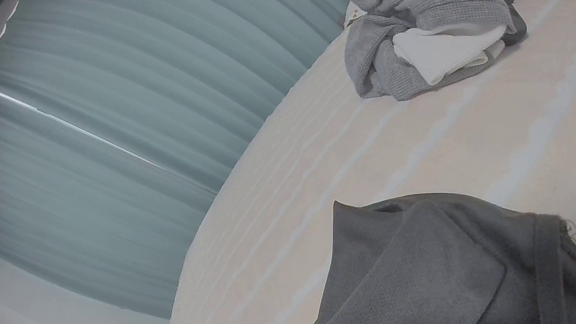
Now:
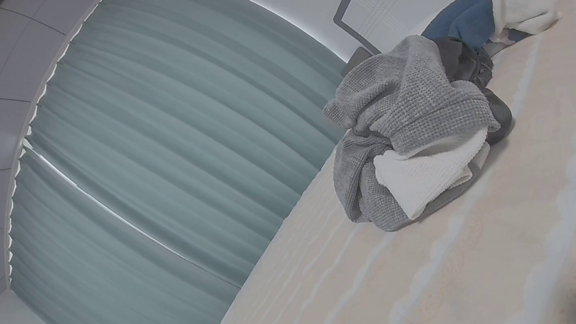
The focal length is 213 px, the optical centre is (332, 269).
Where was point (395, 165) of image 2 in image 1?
[419, 40]
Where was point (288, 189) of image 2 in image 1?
[272, 88]
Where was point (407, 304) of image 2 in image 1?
[426, 146]
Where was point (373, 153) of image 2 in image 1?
[392, 32]
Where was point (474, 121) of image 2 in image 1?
[496, 17]
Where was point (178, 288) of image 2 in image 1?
[152, 200]
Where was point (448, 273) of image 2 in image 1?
[464, 122]
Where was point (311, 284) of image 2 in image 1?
[313, 155]
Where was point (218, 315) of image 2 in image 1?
[195, 225]
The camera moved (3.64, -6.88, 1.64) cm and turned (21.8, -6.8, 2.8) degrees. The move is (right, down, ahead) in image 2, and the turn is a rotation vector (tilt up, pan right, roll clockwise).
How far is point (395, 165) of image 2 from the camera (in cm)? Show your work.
In image 1: (419, 40)
Lens distortion: too large to triangulate
Depth by eye ≈ 18.3 cm
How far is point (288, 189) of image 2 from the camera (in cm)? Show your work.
In image 1: (272, 88)
Lens distortion: too large to triangulate
Depth by eye ≈ 133.7 cm
